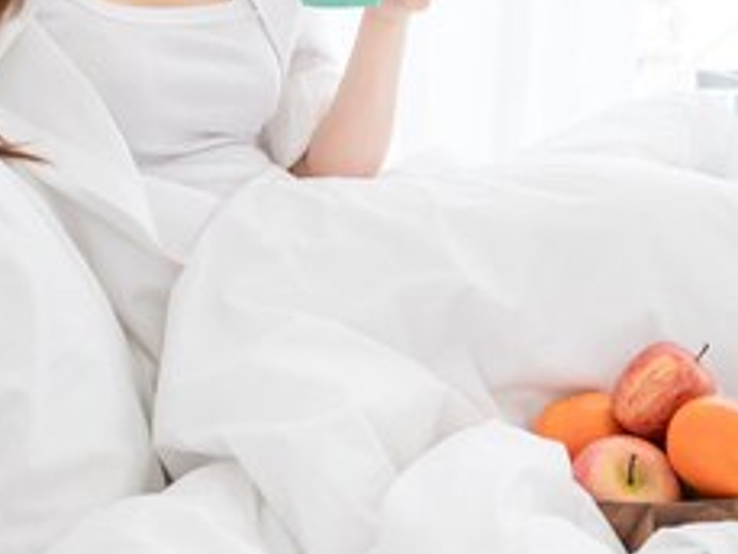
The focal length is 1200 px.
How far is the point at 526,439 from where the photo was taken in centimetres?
81

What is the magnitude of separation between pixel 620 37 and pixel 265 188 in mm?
1978

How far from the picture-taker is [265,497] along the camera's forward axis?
2.68 ft

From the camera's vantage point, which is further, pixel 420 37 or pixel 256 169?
pixel 420 37

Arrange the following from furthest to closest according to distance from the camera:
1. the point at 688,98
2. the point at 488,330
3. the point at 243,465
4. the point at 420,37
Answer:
the point at 420,37
the point at 688,98
the point at 488,330
the point at 243,465

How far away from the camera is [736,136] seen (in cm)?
163

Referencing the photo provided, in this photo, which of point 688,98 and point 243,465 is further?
point 688,98

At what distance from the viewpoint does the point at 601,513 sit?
809 mm

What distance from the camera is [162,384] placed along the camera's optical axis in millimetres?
892

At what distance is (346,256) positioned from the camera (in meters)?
0.99

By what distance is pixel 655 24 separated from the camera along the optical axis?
3.19m

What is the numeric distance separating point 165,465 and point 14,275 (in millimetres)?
180

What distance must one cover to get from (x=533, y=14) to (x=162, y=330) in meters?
2.05

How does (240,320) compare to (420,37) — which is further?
(420,37)

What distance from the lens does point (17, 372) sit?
800 millimetres

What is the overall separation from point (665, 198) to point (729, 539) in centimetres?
36

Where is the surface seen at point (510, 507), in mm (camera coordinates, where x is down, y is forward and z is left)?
(134, 721, -84)

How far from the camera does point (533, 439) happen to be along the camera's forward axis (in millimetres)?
815

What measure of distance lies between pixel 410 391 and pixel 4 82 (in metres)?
0.49

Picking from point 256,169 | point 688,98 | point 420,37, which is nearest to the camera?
point 256,169

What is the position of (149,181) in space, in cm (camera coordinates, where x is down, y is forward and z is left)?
(-9, 111, 20)

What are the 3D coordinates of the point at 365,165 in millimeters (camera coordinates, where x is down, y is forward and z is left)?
(-135, 1430, 3)

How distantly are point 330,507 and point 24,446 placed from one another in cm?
20
